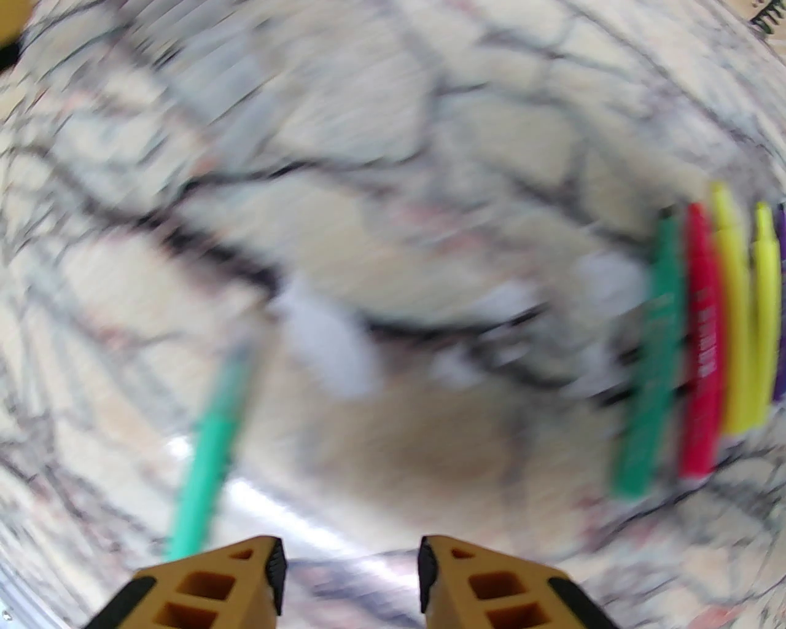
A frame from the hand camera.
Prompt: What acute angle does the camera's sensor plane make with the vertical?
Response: roughly 85°

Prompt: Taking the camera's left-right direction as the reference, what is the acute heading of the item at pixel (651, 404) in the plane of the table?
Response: roughly 78°

